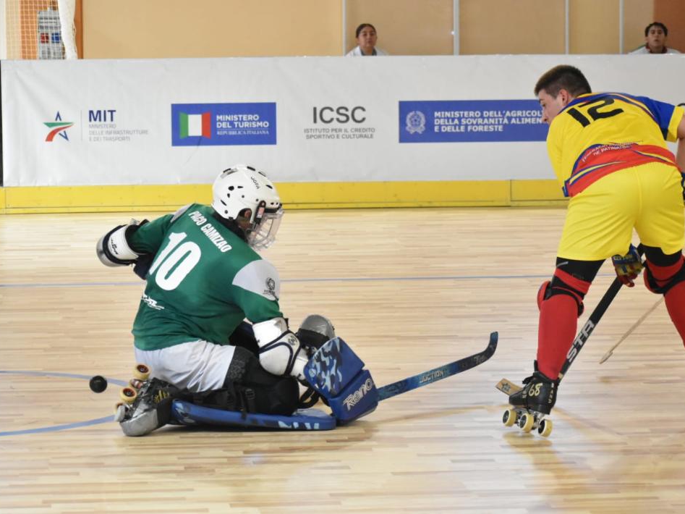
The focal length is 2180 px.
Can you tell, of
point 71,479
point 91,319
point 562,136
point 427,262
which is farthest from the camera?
point 427,262

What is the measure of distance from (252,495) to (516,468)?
1.08m

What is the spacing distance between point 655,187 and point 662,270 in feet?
2.22

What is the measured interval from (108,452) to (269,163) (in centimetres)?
1900

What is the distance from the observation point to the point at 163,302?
9013 mm

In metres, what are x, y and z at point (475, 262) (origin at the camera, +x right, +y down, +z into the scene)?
(1.15, 0.05, 18.90)

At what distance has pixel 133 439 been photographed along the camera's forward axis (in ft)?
28.0

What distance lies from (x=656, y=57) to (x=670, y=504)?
846 inches

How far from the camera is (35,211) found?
1066 inches

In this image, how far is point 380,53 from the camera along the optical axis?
2987 cm

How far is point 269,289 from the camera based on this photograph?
28.1 feet

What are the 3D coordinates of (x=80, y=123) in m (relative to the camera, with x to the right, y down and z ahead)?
(-3.21, -1.64, 26.78)

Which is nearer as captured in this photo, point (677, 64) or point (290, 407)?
point (290, 407)

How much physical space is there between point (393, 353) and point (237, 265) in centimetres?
328

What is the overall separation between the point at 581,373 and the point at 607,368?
0.26m

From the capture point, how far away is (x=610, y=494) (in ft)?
23.5

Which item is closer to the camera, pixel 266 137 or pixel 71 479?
pixel 71 479

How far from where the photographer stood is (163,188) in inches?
1064

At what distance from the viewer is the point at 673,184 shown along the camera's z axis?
28.5 ft

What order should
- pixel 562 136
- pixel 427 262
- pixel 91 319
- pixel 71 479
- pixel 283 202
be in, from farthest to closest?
pixel 283 202, pixel 427 262, pixel 91 319, pixel 562 136, pixel 71 479

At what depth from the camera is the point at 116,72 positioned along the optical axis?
26884 millimetres

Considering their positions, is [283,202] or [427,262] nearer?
[427,262]

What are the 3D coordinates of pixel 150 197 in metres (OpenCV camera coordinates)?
(-2.38, -0.73, 27.08)
